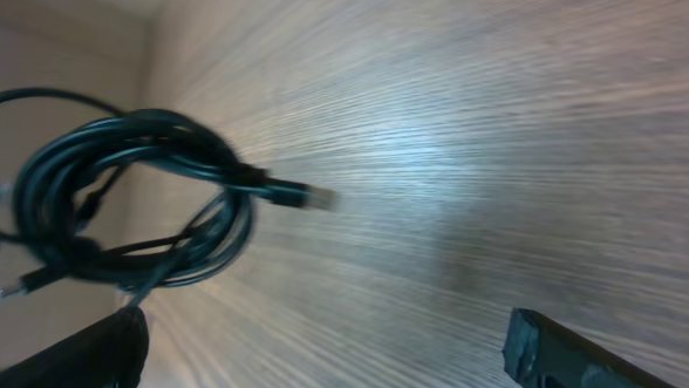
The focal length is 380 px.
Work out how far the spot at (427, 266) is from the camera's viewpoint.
Approximately 8.3 inches.
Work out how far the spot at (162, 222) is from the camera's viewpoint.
Approximately 23.7 inches.
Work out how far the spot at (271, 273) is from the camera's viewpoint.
Approximately 13.1 inches.
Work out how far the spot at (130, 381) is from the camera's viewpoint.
Approximately 3.4 inches.
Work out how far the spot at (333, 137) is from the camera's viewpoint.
Approximately 11.2 inches.
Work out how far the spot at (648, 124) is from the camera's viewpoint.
Approximately 5.6 inches.
